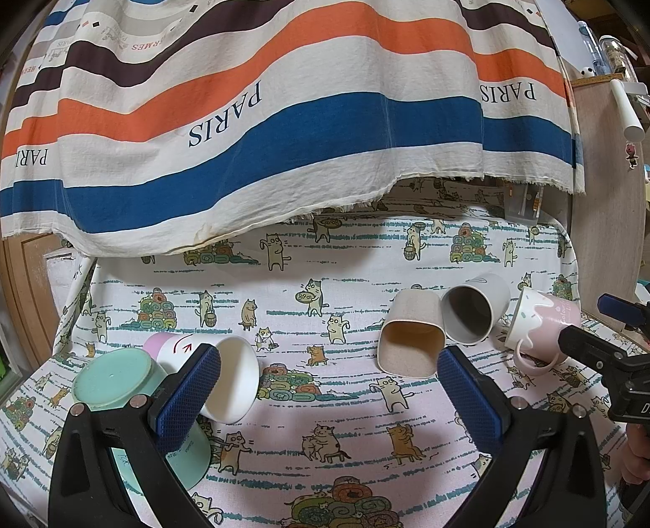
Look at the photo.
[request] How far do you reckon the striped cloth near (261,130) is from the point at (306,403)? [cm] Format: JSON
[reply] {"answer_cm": 26.9}
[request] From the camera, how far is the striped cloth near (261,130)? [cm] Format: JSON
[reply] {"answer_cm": 22.7}
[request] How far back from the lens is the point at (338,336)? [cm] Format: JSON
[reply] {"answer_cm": 33.8}
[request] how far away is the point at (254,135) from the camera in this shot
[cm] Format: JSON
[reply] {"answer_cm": 23.1}
